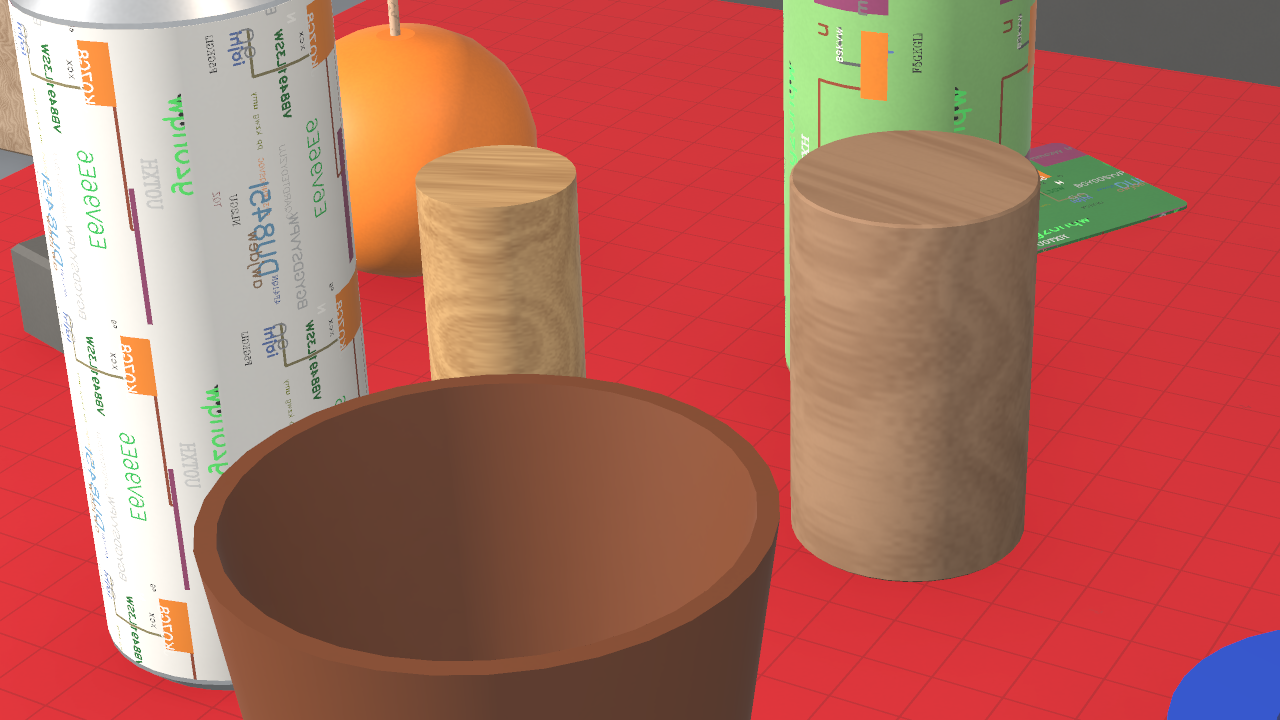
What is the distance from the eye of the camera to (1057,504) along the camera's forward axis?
1.602ft

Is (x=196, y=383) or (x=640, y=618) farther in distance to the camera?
(x=196, y=383)

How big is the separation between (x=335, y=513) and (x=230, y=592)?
0.046 metres

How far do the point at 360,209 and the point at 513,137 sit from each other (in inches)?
1.62

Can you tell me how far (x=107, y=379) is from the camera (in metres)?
0.410

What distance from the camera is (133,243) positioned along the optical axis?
1.292 ft

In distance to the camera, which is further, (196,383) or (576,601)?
(196,383)

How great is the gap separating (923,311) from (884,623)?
0.061 m

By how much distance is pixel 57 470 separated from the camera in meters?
0.515

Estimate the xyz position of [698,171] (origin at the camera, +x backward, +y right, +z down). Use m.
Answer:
(-0.652, 0.016, -0.052)

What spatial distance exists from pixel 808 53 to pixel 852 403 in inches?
3.28

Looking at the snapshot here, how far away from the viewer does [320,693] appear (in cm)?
29.1

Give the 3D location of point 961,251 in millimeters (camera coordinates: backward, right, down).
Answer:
(-432, 58, -20)

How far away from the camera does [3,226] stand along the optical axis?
634 mm

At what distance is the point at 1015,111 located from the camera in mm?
496

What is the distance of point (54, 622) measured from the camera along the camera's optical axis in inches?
18.15

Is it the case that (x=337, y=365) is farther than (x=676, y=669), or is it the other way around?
(x=337, y=365)
